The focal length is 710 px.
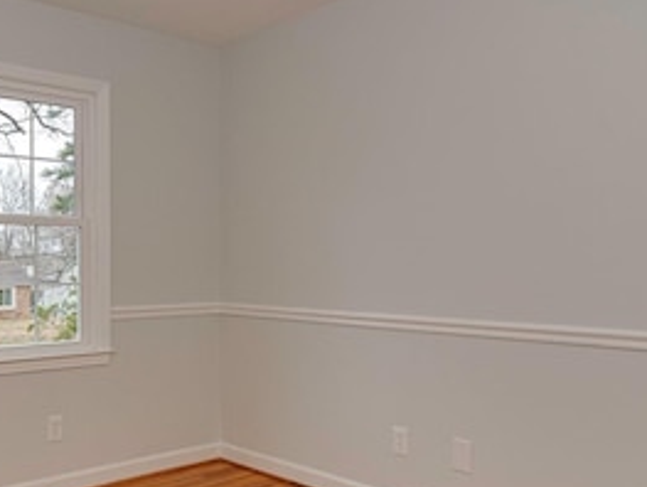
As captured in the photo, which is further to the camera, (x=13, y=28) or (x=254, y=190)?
(x=254, y=190)

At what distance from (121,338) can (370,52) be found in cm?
196

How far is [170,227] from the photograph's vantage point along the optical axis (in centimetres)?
403

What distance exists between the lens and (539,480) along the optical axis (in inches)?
116

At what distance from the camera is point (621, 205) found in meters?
2.78

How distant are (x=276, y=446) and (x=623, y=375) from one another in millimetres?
1877

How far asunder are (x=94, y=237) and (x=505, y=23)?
7.25 feet

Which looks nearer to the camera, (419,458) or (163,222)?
(419,458)

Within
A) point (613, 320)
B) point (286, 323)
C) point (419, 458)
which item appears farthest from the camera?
point (286, 323)

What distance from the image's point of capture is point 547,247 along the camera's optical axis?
2.96m

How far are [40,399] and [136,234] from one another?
103 centimetres

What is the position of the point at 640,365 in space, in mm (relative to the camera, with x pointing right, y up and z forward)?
(1078, -433, 2728)

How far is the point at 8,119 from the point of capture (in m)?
3.38

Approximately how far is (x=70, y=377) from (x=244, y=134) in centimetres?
171

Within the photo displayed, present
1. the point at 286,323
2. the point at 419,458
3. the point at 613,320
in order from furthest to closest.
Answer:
the point at 286,323 > the point at 419,458 > the point at 613,320

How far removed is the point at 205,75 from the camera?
167 inches

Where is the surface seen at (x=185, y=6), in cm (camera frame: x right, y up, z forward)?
(-73, 121, 361)

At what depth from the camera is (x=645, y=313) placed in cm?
272

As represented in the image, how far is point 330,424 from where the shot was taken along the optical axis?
367cm

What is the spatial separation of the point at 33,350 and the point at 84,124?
1.23m

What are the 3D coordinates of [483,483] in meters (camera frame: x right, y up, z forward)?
(0.63, -1.00, 3.11)

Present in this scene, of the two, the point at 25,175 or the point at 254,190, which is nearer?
the point at 25,175

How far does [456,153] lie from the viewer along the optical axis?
3.25 metres
